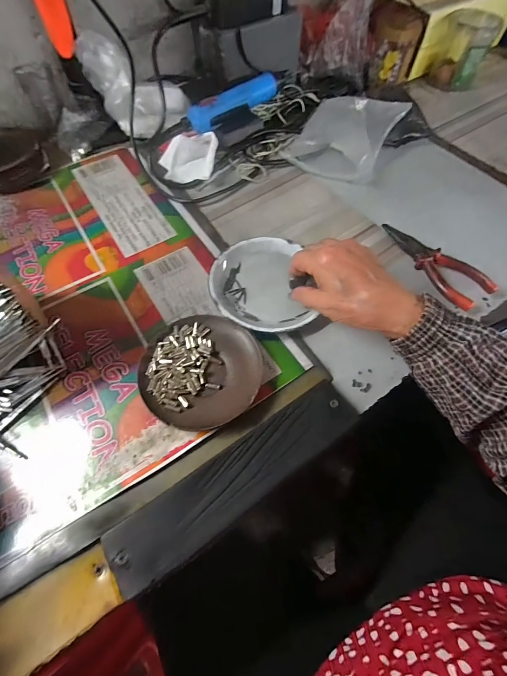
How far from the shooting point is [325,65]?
578 mm

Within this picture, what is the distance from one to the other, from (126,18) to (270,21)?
222 mm

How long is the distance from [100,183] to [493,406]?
20.90 inches

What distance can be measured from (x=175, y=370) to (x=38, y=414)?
0.13 metres

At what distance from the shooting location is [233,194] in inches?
17.66

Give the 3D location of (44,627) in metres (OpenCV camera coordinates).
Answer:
(-0.145, 0.201, 0.218)

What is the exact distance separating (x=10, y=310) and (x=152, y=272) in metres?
0.14

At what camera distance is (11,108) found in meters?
0.46

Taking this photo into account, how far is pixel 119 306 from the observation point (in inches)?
13.93

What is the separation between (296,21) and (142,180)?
381 mm

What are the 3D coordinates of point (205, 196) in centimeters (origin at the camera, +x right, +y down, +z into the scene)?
(-6.9, -20.2, 45.0)

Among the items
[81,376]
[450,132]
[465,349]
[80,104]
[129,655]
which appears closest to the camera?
[465,349]

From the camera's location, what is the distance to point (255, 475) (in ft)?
0.86

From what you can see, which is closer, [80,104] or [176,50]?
[80,104]

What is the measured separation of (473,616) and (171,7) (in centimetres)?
83.3

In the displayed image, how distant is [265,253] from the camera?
39.0 cm

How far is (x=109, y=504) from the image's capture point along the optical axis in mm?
254

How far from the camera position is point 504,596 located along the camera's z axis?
0.31 meters

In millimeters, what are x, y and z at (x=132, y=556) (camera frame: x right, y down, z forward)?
(-89, 162, 233)

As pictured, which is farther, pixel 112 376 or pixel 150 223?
pixel 150 223

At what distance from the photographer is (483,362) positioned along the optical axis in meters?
0.25

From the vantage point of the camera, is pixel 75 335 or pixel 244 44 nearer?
pixel 75 335

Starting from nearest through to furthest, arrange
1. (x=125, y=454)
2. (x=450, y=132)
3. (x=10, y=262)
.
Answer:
(x=125, y=454), (x=10, y=262), (x=450, y=132)
